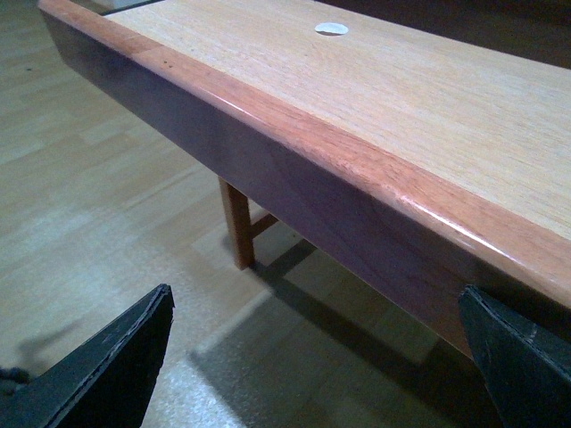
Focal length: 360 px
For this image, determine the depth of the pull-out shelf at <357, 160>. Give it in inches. Somewhere near 4.6 inches.
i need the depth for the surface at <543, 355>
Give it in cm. Depth: 7.2 centimeters.
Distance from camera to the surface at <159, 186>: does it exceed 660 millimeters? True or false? True
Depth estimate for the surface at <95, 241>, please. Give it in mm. The surface at <95, 241> sits about 1067 millimeters away.
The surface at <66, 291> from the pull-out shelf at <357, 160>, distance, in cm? Somewhere around 104.9 centimeters.
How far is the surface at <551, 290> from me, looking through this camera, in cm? 8.5 centimeters.
